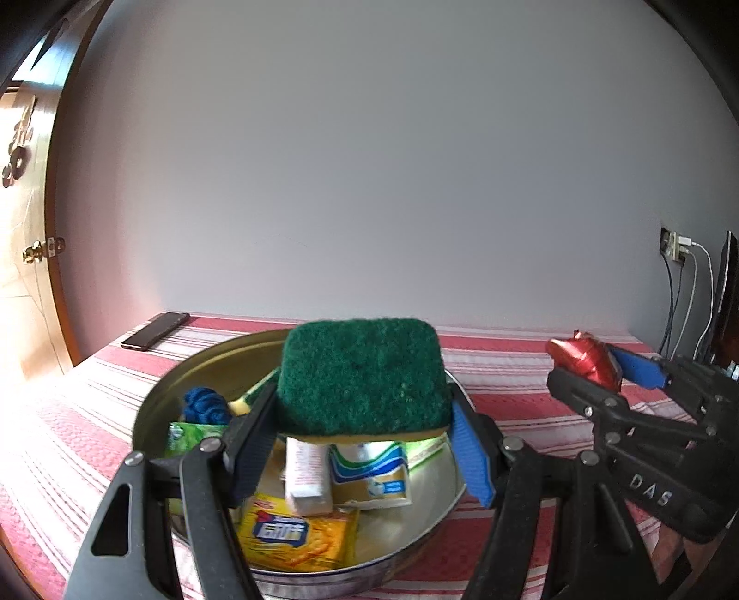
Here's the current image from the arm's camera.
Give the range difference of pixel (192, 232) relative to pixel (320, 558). Around 354 millimetres deeper.
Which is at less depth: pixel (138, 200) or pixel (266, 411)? Pretty sure it's pixel (266, 411).
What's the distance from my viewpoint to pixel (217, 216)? 453 millimetres.
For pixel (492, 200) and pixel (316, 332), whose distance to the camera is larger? Pixel (492, 200) is deeper.
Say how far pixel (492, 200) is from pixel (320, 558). The distance is about 500 millimetres.
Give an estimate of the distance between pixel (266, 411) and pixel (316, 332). Straight line: 38 millimetres.
